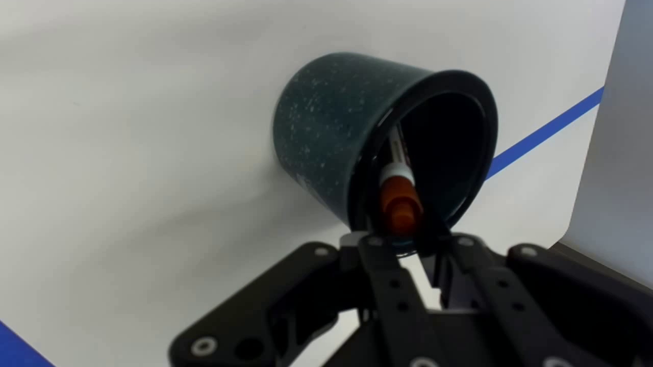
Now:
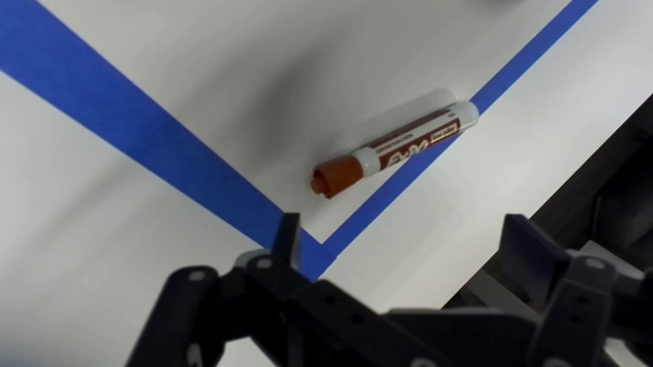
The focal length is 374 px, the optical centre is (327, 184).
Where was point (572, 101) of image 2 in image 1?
hidden
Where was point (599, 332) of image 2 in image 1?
on the gripper
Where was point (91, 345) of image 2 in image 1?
out of view
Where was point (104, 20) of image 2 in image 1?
out of view
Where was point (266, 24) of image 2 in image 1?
[71, 224]
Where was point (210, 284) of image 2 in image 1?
on the gripper
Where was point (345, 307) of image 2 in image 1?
on the gripper
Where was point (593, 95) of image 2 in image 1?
hidden
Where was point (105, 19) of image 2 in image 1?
out of view
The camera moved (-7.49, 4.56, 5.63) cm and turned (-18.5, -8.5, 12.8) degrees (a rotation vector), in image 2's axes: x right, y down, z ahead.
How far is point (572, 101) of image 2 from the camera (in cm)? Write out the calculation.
Same point in image 1: hidden, so can't triangulate
Estimated depth ≈ 33.1 cm
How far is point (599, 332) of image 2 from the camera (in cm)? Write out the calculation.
Same point in image 1: it moves with the camera, so can't triangulate
Estimated depth ≈ 8.0 cm
